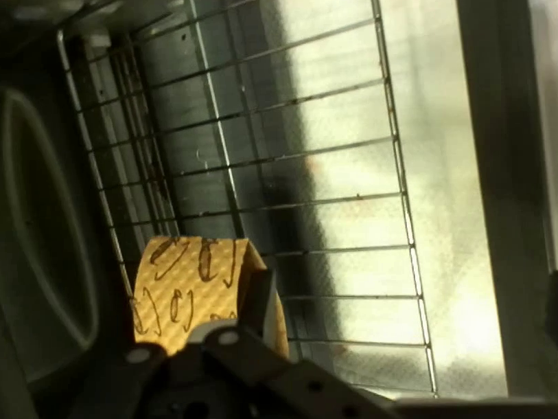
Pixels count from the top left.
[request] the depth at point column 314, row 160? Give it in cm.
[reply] 31.6cm, roughly.
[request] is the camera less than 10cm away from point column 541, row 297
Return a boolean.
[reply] false
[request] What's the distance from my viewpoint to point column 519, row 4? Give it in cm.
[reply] 17.2cm, roughly.
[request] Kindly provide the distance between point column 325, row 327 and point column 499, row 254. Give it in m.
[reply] 0.167m
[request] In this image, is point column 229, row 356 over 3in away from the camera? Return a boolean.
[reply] true
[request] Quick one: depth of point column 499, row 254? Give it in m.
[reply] About 0.198m from the camera.
